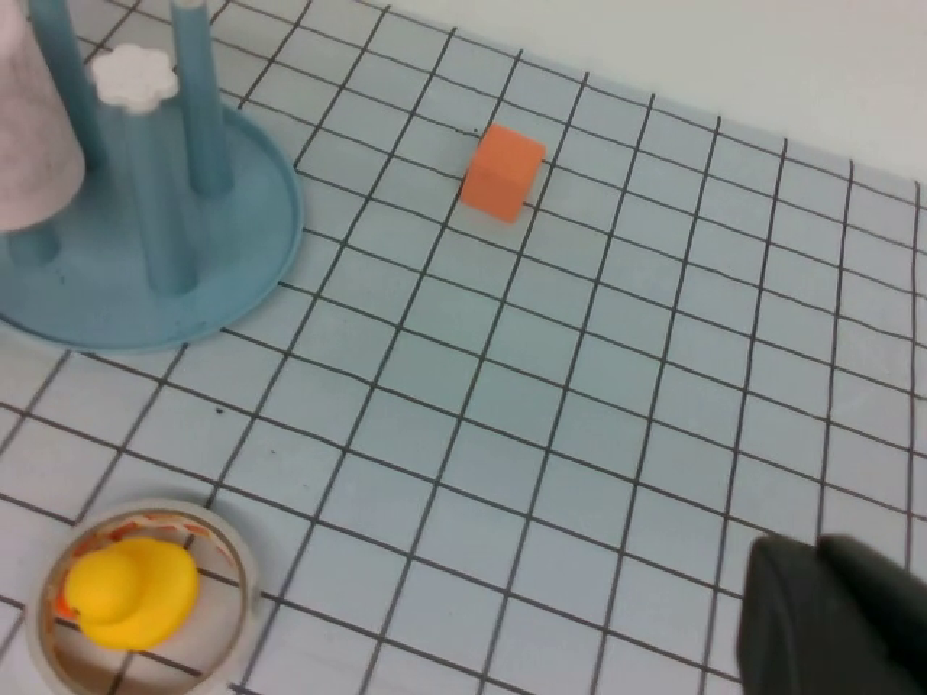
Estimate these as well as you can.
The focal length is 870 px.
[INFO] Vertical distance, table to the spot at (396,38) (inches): 0
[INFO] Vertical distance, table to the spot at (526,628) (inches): 0
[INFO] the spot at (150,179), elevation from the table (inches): 4
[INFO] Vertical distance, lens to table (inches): 16
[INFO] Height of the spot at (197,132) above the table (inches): 2
